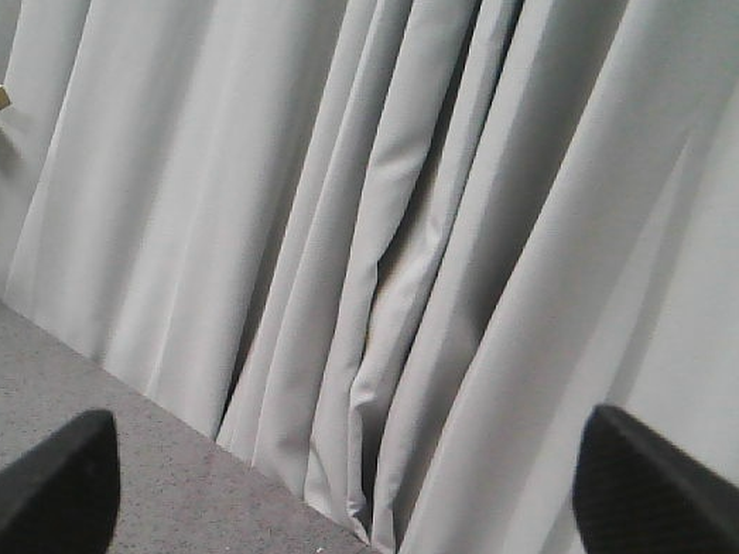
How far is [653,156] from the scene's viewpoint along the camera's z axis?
1.794 feet

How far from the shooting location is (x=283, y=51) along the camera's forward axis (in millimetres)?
675

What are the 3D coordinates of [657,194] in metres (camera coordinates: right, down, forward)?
(0.229, -0.066, 0.556)

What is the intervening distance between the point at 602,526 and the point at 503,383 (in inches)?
19.00

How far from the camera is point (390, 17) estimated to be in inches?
23.66

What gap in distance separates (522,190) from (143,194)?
0.455 m

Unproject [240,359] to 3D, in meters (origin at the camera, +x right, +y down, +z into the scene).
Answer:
(-0.140, 0.090, 0.753)

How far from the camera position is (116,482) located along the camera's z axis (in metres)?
0.111

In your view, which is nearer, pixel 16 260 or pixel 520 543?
pixel 520 543

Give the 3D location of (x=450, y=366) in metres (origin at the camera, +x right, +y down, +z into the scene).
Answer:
(0.070, 0.078, 0.602)

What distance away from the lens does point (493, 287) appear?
0.596 metres

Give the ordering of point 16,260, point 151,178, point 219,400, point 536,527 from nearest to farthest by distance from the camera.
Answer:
point 536,527 < point 219,400 < point 151,178 < point 16,260

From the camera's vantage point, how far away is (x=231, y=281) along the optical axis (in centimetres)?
71.9

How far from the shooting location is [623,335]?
1.879 ft

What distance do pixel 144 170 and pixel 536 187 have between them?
45.8cm

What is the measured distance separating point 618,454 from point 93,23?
0.824 metres

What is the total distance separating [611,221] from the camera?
0.555m

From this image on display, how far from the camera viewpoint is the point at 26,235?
0.866 meters

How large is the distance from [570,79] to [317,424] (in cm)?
38.9

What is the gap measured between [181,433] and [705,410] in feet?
1.650

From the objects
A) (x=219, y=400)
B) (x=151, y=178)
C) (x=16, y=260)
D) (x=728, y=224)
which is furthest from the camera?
(x=16, y=260)

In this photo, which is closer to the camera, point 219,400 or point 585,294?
point 585,294

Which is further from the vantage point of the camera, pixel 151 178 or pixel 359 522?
pixel 151 178
